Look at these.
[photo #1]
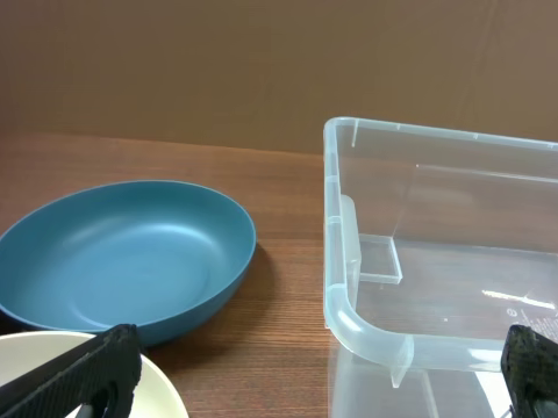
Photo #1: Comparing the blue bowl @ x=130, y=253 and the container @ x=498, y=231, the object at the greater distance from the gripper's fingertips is the container.
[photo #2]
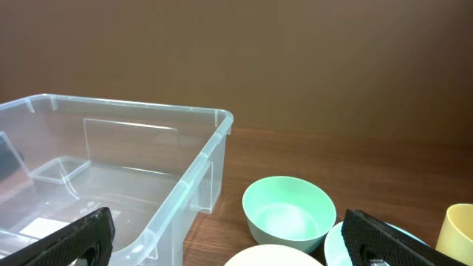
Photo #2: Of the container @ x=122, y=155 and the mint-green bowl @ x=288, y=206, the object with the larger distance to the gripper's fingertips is the container.
